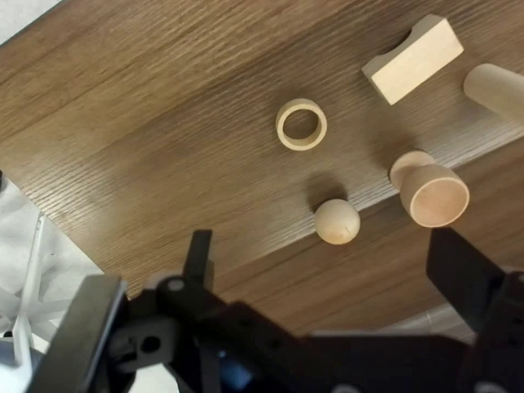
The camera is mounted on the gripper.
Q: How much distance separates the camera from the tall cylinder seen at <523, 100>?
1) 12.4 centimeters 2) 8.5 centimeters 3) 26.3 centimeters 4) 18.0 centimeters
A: 3) 26.3 centimeters
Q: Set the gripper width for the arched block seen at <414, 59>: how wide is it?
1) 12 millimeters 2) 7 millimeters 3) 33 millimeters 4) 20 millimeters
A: 3) 33 millimeters
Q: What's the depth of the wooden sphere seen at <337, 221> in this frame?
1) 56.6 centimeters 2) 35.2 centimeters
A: 2) 35.2 centimeters
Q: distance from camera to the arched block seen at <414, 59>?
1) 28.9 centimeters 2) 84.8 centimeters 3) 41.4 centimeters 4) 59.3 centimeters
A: 1) 28.9 centimeters
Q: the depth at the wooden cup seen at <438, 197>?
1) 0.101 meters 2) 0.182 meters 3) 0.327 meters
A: 3) 0.327 meters
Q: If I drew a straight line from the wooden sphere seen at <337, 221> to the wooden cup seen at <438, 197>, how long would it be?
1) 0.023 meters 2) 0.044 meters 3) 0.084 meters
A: 3) 0.084 meters
